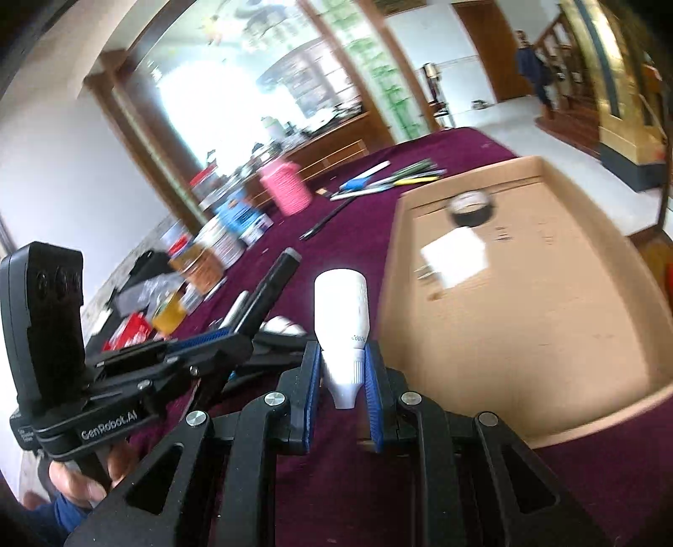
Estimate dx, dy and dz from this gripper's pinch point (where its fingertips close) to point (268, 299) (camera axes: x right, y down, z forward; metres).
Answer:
(-0.046, -0.027, 0.033)

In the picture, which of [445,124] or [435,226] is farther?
[445,124]

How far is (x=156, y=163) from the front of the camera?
1388 mm

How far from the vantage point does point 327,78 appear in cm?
110.1

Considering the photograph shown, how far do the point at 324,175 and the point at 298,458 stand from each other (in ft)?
2.308

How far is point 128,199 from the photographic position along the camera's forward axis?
4.318 ft

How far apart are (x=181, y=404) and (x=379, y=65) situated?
1.508 m

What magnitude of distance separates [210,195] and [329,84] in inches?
42.52

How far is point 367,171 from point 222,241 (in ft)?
1.251

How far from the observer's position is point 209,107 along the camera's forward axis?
1286mm

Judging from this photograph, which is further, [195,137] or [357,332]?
[195,137]

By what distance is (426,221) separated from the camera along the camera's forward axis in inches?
12.66

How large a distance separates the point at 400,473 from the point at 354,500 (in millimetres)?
38

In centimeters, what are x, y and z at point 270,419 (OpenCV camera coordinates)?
(-2.1, 4.2, 7.1)

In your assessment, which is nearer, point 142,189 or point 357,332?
point 357,332

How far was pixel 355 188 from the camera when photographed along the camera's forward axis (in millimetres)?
524

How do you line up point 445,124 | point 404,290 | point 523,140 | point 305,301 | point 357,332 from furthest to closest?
point 445,124
point 523,140
point 305,301
point 404,290
point 357,332

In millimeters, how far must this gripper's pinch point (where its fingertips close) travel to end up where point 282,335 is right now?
133

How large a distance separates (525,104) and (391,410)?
482.9 centimetres

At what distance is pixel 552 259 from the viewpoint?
170 millimetres

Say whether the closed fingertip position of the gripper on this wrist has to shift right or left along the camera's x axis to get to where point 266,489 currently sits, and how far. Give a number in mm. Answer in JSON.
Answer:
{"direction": "left", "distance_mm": 18}

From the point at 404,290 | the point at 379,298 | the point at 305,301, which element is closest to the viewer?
the point at 404,290

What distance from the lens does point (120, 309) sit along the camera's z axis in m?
1.027

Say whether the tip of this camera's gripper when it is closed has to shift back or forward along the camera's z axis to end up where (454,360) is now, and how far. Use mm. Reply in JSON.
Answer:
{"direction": "forward", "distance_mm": 42}

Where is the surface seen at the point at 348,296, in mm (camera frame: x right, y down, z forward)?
(5, 6, 120)

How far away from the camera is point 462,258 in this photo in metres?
0.214

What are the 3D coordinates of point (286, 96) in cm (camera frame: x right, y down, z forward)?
(-31.9, -115.8, 126.1)
